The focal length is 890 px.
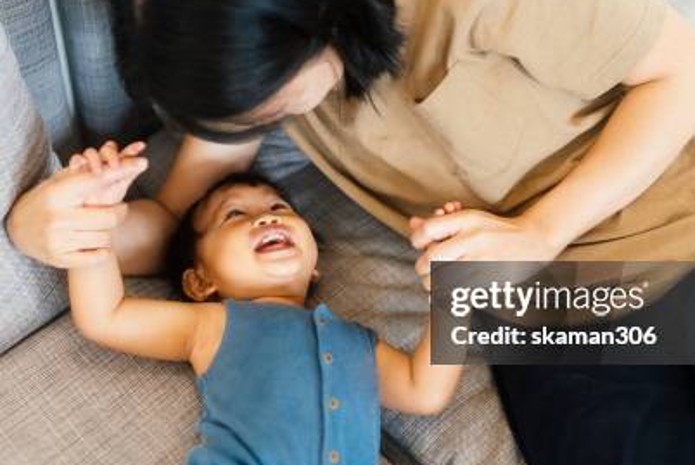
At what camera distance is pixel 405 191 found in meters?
1.13

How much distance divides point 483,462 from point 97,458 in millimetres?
440

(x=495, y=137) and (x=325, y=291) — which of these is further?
(x=325, y=291)

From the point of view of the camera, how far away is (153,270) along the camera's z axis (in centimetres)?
117

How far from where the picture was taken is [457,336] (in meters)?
1.05

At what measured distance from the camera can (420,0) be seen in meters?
0.94

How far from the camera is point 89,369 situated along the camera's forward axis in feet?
3.39

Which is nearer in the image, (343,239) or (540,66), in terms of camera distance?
(540,66)

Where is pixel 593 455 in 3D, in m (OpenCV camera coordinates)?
(0.27, 0.25, 1.00)

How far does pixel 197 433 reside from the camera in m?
1.01

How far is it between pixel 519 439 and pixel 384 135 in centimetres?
40

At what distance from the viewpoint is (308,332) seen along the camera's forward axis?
1.02 meters

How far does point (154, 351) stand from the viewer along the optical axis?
104 cm

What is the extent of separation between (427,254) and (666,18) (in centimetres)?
35

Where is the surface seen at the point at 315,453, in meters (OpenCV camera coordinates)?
(-0.03, 0.23, 0.94)

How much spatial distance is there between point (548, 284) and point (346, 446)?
337mm

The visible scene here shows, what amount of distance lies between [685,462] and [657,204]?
0.97 ft

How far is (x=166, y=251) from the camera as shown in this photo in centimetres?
118

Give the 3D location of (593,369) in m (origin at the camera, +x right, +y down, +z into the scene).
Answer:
(0.30, 0.16, 1.08)

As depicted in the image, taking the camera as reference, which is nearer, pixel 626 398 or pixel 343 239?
pixel 626 398

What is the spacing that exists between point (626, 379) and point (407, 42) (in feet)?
1.54
